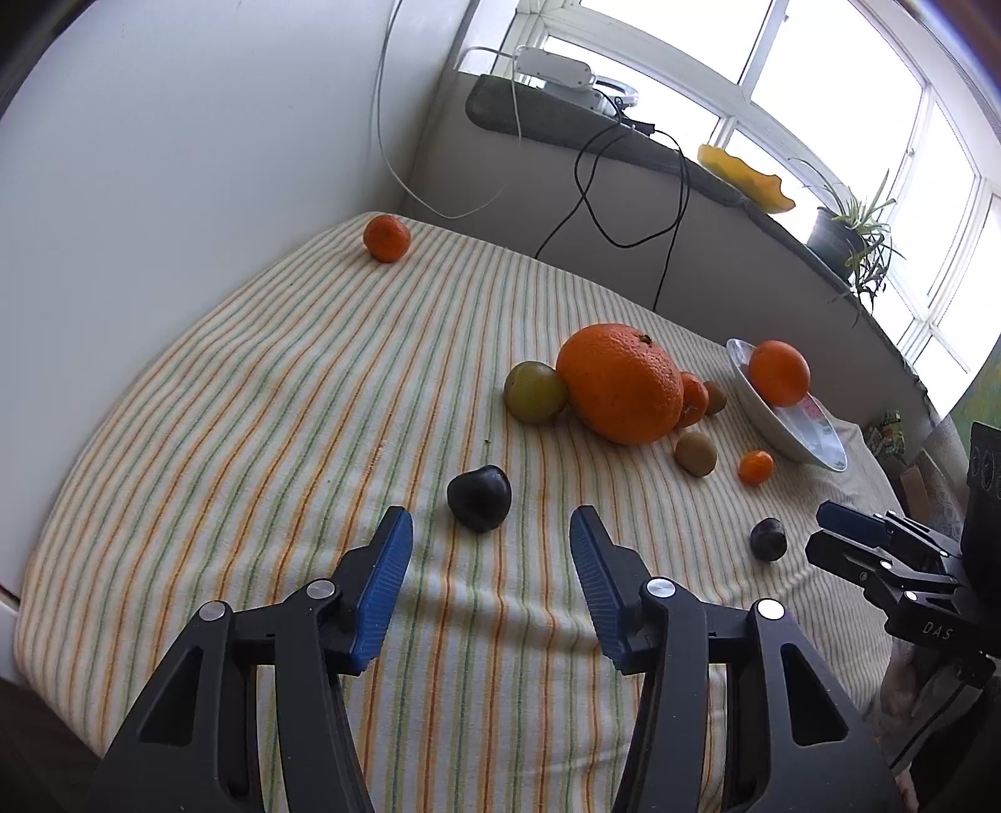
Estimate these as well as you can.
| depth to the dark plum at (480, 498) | 13.5 cm. |
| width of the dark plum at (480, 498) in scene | 2.3 cm. |
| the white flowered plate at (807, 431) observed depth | 30.9 cm. |
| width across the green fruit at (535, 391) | 3.3 cm. |
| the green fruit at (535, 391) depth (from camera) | 18.5 cm. |
